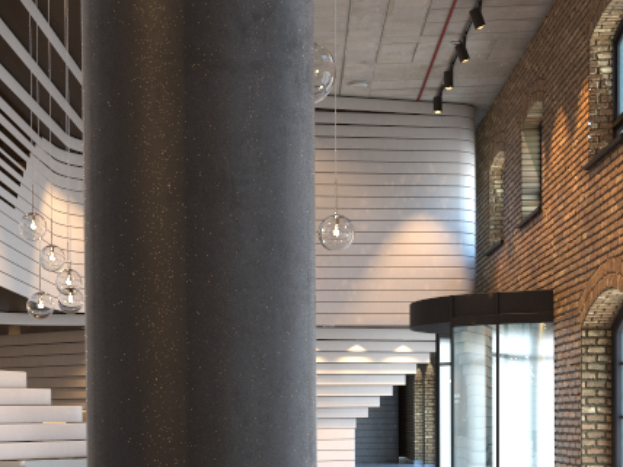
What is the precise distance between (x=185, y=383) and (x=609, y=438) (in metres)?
12.8

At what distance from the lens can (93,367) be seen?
6.54ft

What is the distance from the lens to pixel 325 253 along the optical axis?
66.1 feet

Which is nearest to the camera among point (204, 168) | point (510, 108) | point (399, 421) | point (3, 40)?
point (204, 168)

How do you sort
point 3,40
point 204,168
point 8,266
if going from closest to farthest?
point 204,168 → point 3,40 → point 8,266

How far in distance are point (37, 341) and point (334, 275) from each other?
16.2ft

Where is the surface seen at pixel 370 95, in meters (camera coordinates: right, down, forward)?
(0.86, -2.04, 20.27)

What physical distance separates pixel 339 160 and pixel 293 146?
18.4 metres

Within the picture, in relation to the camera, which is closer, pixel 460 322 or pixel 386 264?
pixel 460 322

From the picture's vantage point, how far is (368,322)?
66.1 feet

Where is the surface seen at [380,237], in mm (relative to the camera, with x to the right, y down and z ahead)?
(1055, 89, 20379)

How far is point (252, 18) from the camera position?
2004 mm

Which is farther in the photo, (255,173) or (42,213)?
(42,213)

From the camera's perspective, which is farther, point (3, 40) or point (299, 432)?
point (3, 40)

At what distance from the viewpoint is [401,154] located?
67.7 feet

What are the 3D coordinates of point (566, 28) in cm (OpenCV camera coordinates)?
(282, -223, 1544)

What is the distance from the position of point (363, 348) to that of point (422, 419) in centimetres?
1126

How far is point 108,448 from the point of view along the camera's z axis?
1.94m

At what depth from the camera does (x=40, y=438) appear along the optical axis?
1247 centimetres

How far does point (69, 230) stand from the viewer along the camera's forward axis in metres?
18.9

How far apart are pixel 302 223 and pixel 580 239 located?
41.7 feet

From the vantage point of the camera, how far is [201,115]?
77.1 inches

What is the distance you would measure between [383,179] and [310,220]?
18.5m
